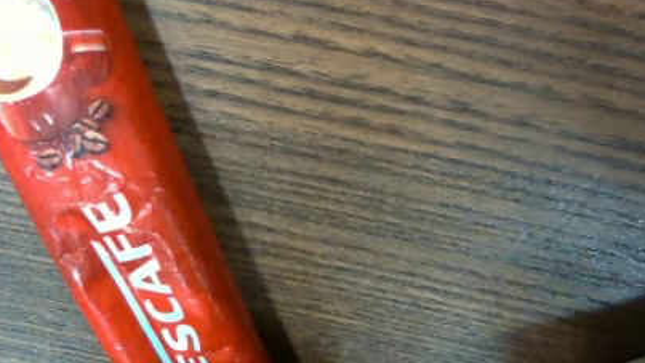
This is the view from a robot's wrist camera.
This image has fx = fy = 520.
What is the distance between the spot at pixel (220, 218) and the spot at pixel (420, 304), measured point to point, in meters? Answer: 0.040 meters.
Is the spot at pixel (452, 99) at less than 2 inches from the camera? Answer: No.
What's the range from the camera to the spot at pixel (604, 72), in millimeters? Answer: 89 millimeters.
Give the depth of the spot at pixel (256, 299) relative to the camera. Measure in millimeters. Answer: 95 millimeters.
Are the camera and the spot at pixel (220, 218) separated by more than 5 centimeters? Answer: Yes.
